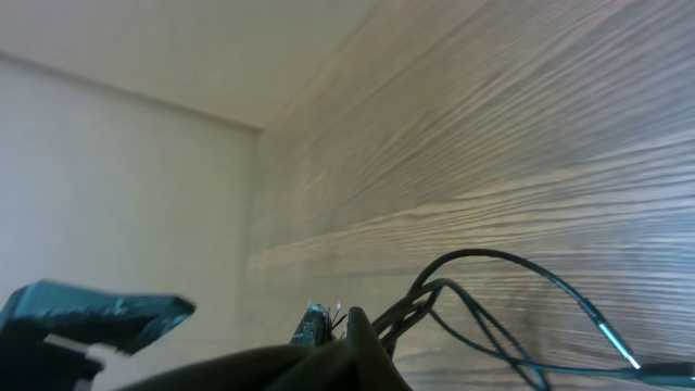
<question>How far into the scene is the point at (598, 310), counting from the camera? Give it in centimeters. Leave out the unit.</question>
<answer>25.5</answer>
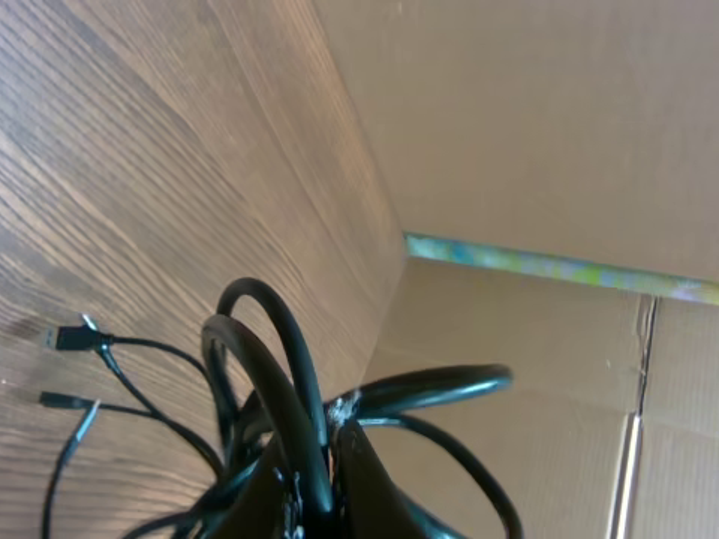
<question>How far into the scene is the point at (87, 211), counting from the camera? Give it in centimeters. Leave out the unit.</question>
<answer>36.5</answer>
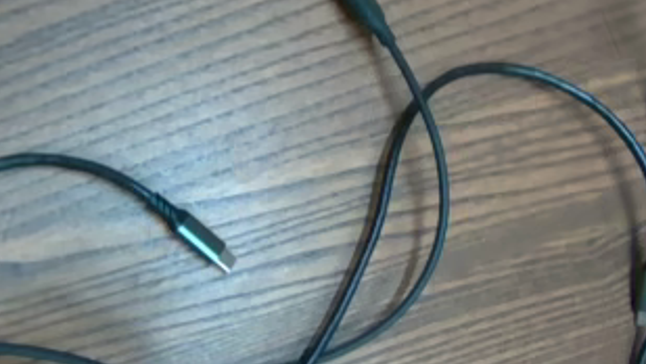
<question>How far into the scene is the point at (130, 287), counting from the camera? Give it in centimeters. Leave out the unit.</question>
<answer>26.5</answer>
